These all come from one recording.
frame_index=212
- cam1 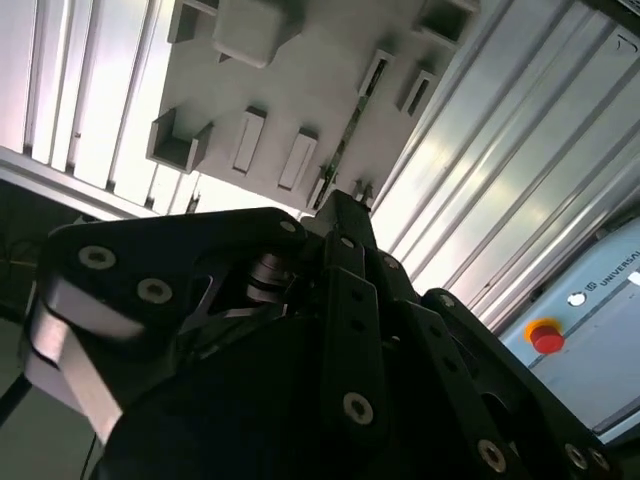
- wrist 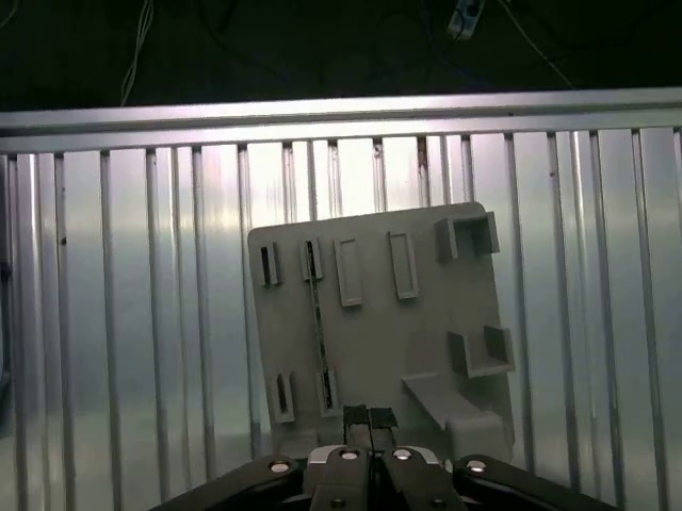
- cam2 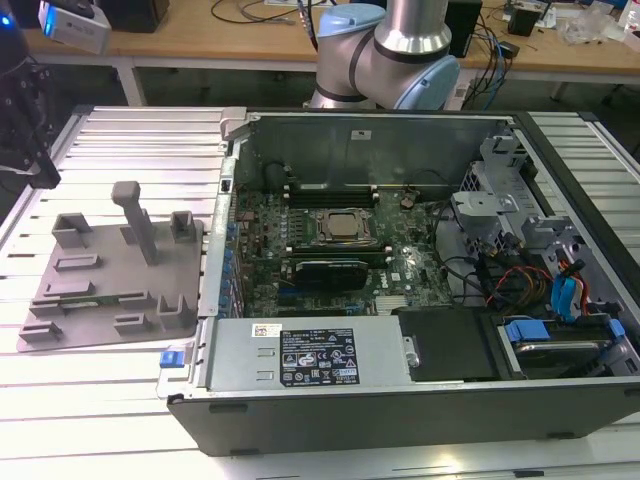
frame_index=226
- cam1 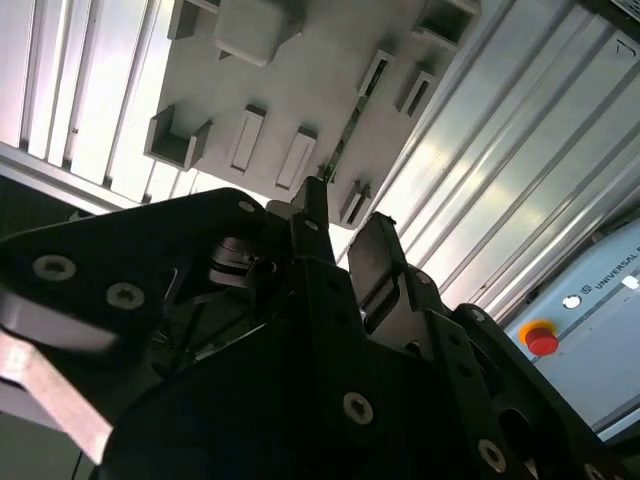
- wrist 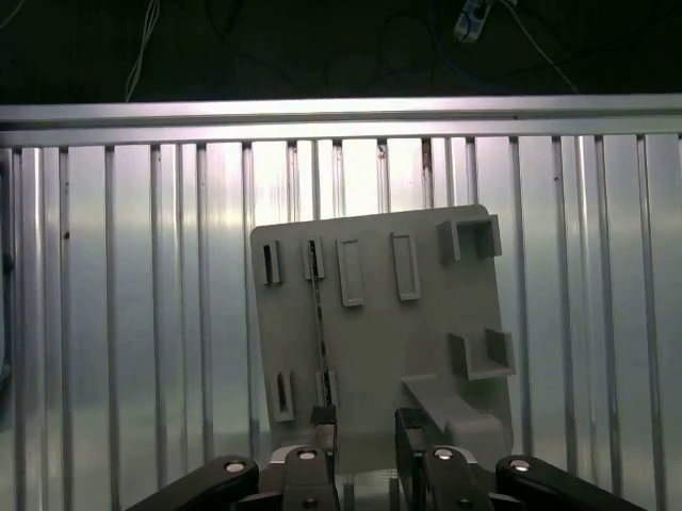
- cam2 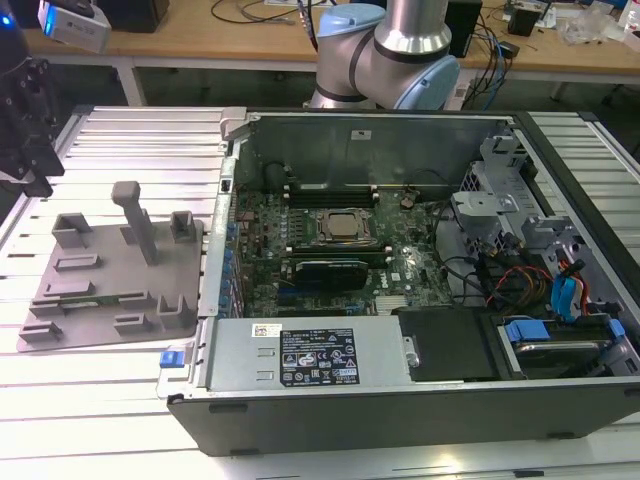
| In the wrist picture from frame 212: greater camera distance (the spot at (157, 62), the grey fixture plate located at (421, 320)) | The spot at (157, 62). |
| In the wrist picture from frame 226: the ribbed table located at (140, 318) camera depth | 360 mm. |
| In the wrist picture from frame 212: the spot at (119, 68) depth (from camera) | 1181 mm. |
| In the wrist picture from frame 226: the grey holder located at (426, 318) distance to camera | 360 mm. |
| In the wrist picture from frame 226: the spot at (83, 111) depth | 363 mm. |
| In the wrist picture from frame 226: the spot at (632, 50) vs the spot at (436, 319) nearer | The spot at (436, 319). |
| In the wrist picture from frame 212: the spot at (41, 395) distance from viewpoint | 355 mm. |
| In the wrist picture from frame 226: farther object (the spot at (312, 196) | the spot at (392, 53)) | The spot at (392, 53). |
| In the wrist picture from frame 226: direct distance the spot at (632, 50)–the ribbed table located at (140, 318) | 1522 mm. |
